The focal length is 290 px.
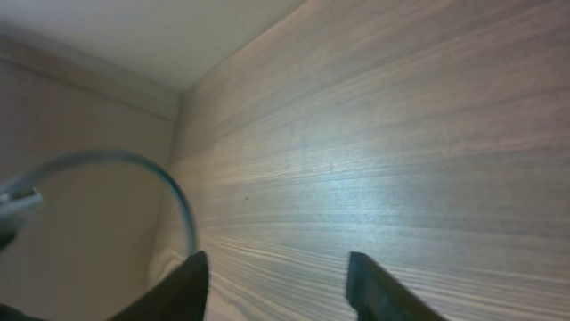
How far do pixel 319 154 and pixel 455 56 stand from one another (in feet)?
0.767

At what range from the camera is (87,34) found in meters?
0.796

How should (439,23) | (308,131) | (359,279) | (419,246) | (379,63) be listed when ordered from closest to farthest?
1. (359,279)
2. (419,246)
3. (439,23)
4. (379,63)
5. (308,131)

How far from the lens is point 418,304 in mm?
61

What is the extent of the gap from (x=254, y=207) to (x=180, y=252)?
33.2 cm

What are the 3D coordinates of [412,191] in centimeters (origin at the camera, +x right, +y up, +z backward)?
(16.1, -3.8, -35.4)

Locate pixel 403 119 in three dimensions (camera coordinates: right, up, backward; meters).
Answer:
(0.163, 0.054, -0.387)

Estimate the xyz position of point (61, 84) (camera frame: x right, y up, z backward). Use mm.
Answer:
(-654, 224, -846)

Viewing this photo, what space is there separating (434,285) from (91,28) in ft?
3.141

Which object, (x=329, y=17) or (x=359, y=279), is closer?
(x=359, y=279)

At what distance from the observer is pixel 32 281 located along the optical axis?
0.746 m

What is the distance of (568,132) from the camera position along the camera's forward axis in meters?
0.261

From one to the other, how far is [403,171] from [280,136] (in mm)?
270

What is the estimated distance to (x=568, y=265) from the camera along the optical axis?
0.794 feet

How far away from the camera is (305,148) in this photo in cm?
51.6

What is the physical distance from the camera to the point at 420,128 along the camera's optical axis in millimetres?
366

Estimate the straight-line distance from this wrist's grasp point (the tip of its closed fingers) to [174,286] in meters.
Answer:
0.038

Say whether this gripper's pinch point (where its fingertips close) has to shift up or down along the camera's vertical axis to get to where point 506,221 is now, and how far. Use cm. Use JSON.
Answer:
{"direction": "down", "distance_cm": 2.5}

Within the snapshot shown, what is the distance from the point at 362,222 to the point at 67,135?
873 mm

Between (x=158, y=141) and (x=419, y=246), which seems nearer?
(x=419, y=246)

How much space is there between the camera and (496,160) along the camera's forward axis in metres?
0.297

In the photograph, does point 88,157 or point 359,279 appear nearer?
point 359,279

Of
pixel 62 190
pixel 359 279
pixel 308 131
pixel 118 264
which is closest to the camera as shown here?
pixel 359 279

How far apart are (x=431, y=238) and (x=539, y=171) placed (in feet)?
0.396

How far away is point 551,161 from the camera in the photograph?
0.870 feet

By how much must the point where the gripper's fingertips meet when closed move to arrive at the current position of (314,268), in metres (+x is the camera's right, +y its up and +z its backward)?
(0.050, -0.130, -0.342)

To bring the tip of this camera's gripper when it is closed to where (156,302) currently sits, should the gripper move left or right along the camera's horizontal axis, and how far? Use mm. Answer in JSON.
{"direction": "left", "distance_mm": 26}
